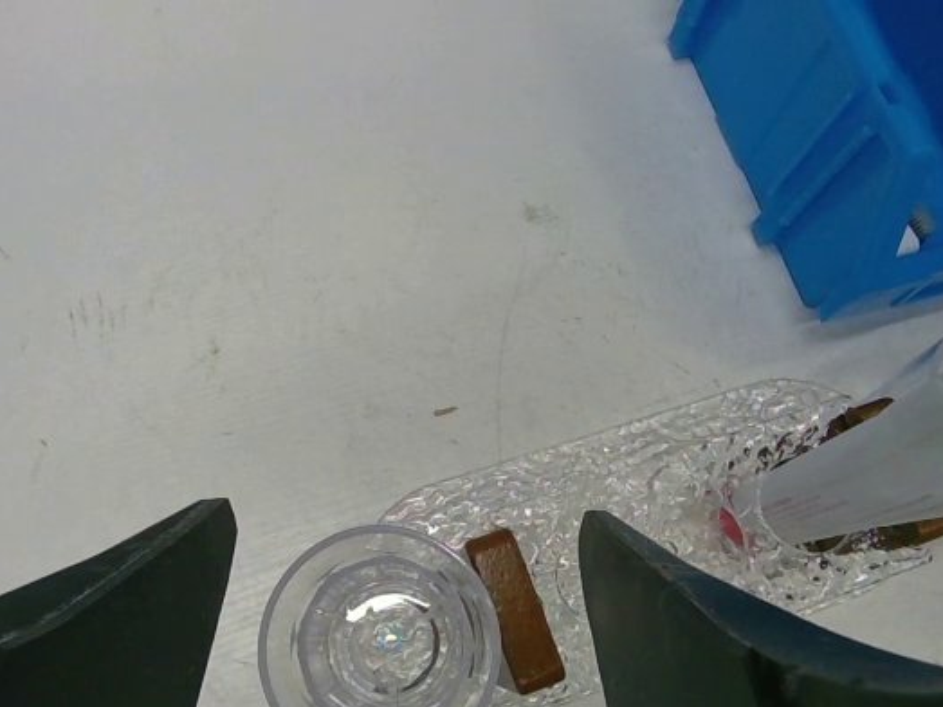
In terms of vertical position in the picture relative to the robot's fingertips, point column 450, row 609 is further down.
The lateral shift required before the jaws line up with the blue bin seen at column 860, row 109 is 0.19 m right.
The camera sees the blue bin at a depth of 0.31 m.
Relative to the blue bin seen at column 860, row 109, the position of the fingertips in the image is lower.
